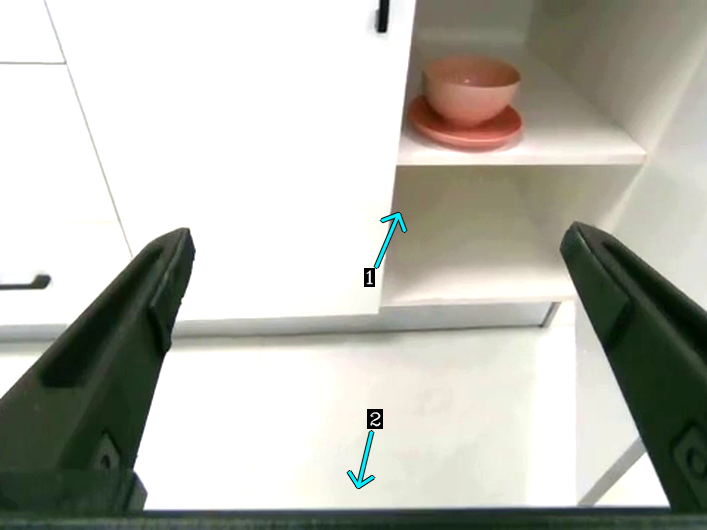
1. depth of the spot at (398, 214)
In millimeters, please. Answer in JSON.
{"answer_mm": 1014}
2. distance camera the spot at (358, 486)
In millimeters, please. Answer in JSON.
{"answer_mm": 740}
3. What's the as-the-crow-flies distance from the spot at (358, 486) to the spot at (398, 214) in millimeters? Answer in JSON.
{"answer_mm": 530}
